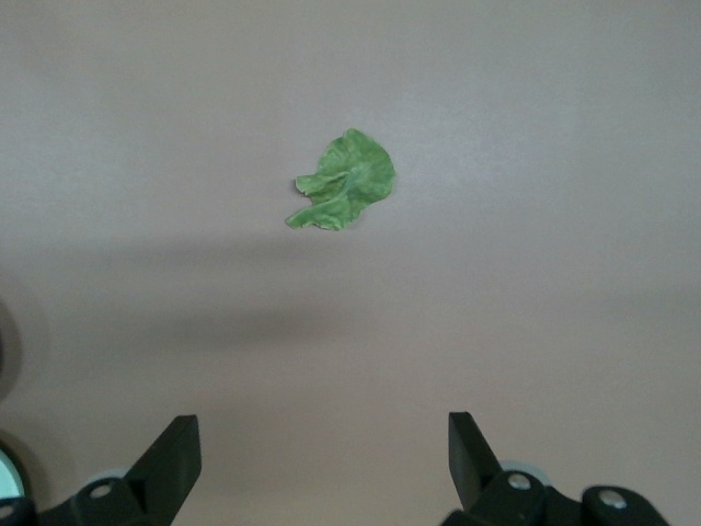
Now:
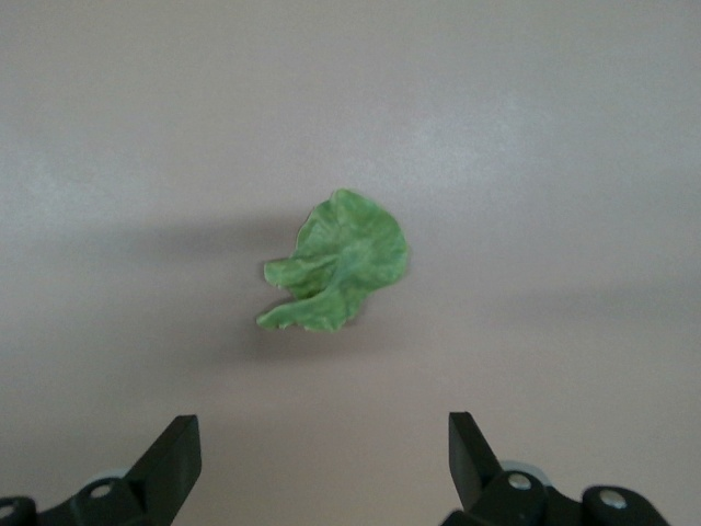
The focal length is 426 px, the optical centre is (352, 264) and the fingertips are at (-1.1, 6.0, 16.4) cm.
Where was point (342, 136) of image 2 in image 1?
[352, 92]
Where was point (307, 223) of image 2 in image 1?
[326, 151]
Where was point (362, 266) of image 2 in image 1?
[363, 181]
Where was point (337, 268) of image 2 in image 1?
[346, 181]
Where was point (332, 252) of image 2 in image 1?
[343, 170]
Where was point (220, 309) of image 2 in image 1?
[261, 212]
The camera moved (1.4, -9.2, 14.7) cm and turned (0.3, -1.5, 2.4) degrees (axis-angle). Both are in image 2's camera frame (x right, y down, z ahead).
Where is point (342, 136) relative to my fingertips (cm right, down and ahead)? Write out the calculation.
Match in image 1: (352, 92)
Lens distortion: small
Corrected for the turn = (352, 92) rotated by (-0.3, 1.5, -2.4) degrees = (356, 94)
Parallax in y = 94 - 136 = -42 px
Pixels from centre = 94 - 264 = -170 px
Depth = (focal length × move down - pixels from centre × move ahead) / parallax = (426 × (-9.2) - (-170) × 14.7) / (-42) = (-3919.2 - (-2499)) / (-42) = -1420.2 / (-42) = 33.8 cm
Right of the camera = (x - centre x) × depth / focal length = (342 - 352) × 33.8 / 426 = -0.8 cm
Down from the camera = (y - centre y) × depth / focal length = (136 - 264) × 33.8 / 426 = -10.2 cm
From the fingertips = (right, down, depth) - fingertips = (-0.8, -10.2, 33.8) - (-1.1, 6.0, 16.4) = (0.3, -16.2, 17.4) cm
Is that point where the fingertips would close? no
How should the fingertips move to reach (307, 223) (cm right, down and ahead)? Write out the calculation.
Match in image 1: (326, 151)
Lens distortion: small
Corrected for the turn = (326, 151) rotated by (-0.3, 1.5, -2.4) degrees = (333, 154)
Parallax in y = 154 - 223 = -69 px
Pixels from centre = 154 - 264 = -110 px
Depth = (focal length × move down - pixels from centre × move ahead) / parallax = (426 × (-9.2) - (-110) × 14.7) / (-69) = (-3919.2 - (-1617)) / (-69) = -2302.2 / (-69) = 33.4 cm
Right of the camera = (x - centre x) × depth / focal length = (307 - 352) × 33.4 / 426 = -3.5 cm
Down from the camera = (y - centre y) × depth / focal length = (223 - 264) × 33.4 / 426 = -3.2 cm
From the fingertips = (right, down, depth) - fingertips = (-3.5, -3.2, 33.4) - (-1.1, 6.0, 16.4) = (-2.4, -9.2, 17.0) cm
Is that point where the fingertips would close? no
